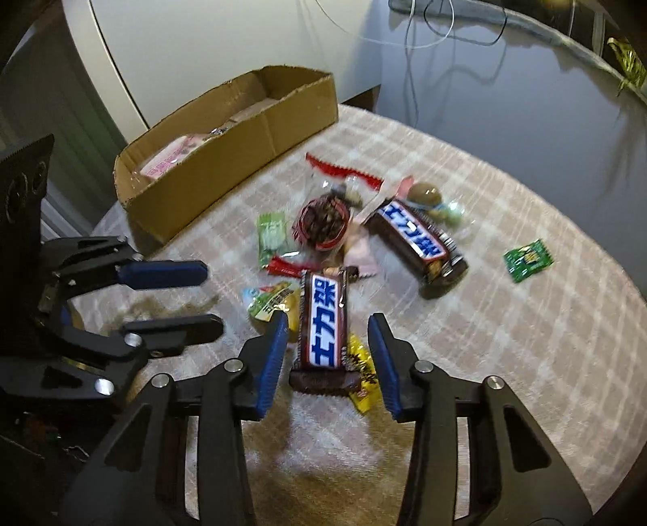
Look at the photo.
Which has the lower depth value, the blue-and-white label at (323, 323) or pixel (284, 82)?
blue-and-white label at (323, 323)
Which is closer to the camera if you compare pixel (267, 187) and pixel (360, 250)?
pixel (360, 250)
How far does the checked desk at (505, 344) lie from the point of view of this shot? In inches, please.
5.0
